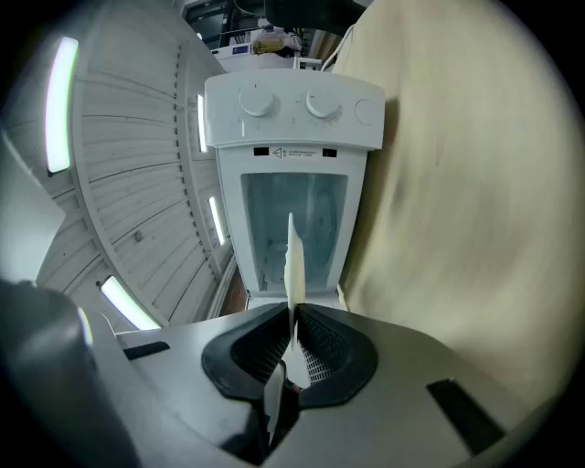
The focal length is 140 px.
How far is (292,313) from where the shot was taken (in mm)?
97

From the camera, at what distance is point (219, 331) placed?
0.056 m

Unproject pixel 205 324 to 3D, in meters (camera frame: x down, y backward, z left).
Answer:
(0.051, -0.061, 0.049)

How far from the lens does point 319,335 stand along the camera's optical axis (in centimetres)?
7.4

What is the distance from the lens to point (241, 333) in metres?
0.057

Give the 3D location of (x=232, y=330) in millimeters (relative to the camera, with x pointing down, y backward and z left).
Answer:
(50, -58, 31)

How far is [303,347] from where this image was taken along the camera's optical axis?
0.091 m

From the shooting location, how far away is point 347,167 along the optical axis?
0.771 ft

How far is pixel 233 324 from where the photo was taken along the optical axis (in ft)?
0.208

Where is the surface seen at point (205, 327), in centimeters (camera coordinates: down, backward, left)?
(5.1, -5.7, 4.7)

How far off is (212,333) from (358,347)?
70mm

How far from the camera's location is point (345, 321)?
69mm

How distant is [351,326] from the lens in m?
0.063
